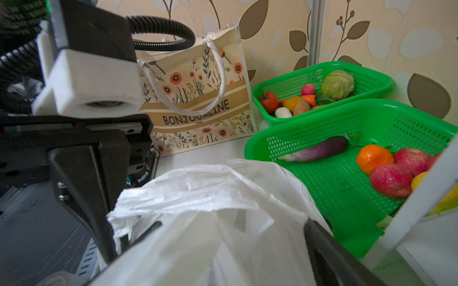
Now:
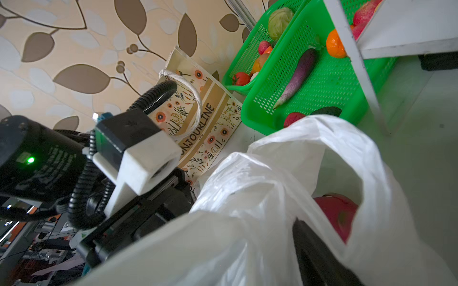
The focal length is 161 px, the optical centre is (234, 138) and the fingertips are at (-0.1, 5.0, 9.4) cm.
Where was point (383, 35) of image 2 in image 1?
[426, 250]
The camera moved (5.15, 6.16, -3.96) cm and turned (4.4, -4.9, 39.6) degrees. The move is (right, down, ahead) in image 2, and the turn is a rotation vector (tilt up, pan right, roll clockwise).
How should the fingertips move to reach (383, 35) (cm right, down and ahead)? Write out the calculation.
Same point in image 1: (426, 250)
Lens distortion: small
With the camera's turn undone = (426, 250) rotated by (-4.4, 4.9, -39.6) degrees = (507, 103)
Disparity in x = 507 - 383 = 124 px
Pixels from centre = 507 - 234 = 273 px
Depth = (focal length × move right - pixels from centre × move ahead) / disparity = (161 × 5.15 - 273 × (-3.96)) / 124 = (829.15 - (-1081.08)) / 124 = 1910.23 / 124 = 15.4 cm
Right of the camera ≈ 14.2 cm
Down from the camera ≈ -9.3 cm
From the fingertips = (right, down, depth) - fingertips = (14.2, -9.3, 15.4) - (-0.1, 5.0, 9.4) = (14.3, -14.3, 6.0) cm
Between the fingers? no
